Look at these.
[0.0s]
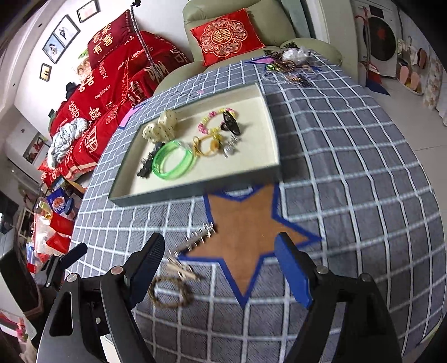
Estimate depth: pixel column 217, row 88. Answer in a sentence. Looking through the camera, pixel column 217, row 88 is about 38.3 centimetres away.
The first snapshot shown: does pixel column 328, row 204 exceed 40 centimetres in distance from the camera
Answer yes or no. No.
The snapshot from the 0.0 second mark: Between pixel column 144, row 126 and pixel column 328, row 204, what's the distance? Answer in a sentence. The 3D distance between pixel column 144, row 126 and pixel column 328, row 204 comes to 40.9 centimetres.
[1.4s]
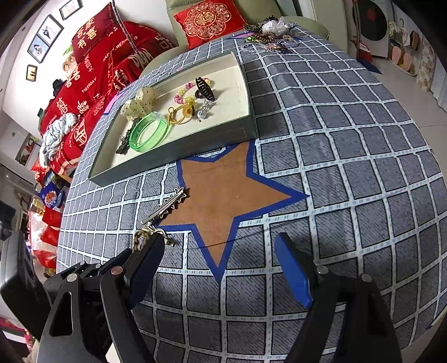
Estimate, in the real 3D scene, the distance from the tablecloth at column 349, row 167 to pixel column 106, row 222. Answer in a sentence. In the real scene, the tablecloth at column 349, row 167 and pixel column 106, row 222 are separated by 32.6 centimetres, point to point.
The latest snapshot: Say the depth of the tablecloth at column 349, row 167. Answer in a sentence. The tablecloth at column 349, row 167 sits 12.5 centimetres from the camera.
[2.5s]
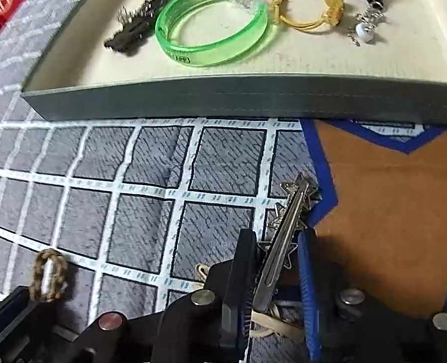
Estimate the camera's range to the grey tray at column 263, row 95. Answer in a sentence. The grey tray at column 263, row 95 has a depth from the camera of 13.7 centimetres.
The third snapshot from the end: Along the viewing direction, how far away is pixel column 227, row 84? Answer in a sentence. The image puts pixel column 227, row 84 at a depth of 37.6 centimetres.
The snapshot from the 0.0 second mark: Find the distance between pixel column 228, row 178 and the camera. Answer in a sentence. In camera coordinates, pixel column 228, row 178 has a depth of 19.3 centimetres.
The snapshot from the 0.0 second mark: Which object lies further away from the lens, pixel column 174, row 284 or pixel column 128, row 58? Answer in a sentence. Seen from the camera, of pixel column 174, row 284 and pixel column 128, row 58 the further one is pixel column 128, row 58.
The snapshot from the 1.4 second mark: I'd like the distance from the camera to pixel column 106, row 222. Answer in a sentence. From the lens, pixel column 106, row 222 is about 22.9 centimetres away.
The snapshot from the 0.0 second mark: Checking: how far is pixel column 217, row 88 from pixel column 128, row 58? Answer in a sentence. Measured point to point, pixel column 217, row 88 and pixel column 128, row 58 are 149.9 centimetres apart.
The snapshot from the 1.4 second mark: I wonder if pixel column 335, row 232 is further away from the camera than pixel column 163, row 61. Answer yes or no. No.
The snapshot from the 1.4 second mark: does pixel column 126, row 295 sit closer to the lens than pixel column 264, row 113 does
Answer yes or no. Yes.
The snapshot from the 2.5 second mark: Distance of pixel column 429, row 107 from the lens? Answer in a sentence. Pixel column 429, row 107 appears at a camera distance of 11.8 centimetres.
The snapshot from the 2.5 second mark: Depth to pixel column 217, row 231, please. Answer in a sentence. The distance between the lens and pixel column 217, row 231 is 13.8 centimetres.
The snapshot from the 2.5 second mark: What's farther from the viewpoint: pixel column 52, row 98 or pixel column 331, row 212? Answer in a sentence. Between pixel column 52, row 98 and pixel column 331, row 212, the object deeper in the scene is pixel column 52, row 98.
